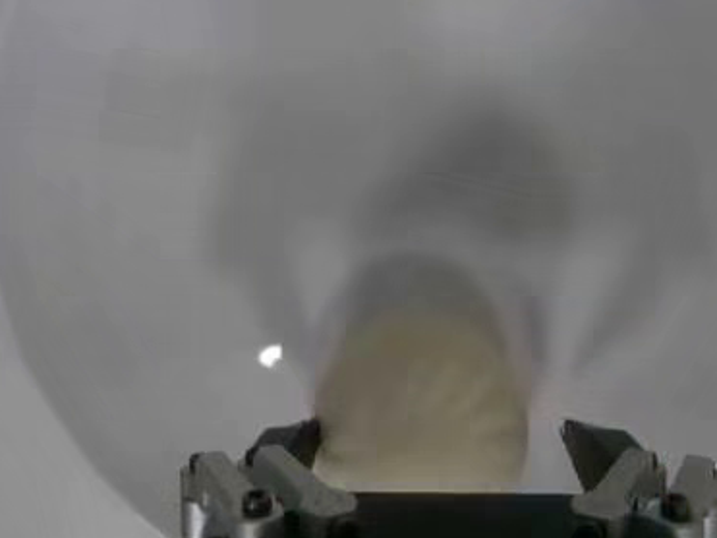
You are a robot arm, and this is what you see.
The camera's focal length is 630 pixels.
> How much is the distance from pixel (116, 376) to pixel (530, 353)? Use m. Just the number.
0.159
> How much is the distance from pixel (520, 318) to pixel (149, 138)? Use m. Just the number.
0.157
> How much is the distance from pixel (661, 188) to pixel (692, 115)? Use m. Just the number.
0.031
> How far does pixel (236, 18) lie from the point of view of this shot? Use m. Just the number.
0.239
> So how far away from us is pixel (520, 318) in this picture? Use m. Just the number.
0.249
> does pixel (692, 115) exceed 0.2 m in distance from the camera
True or false?
True.
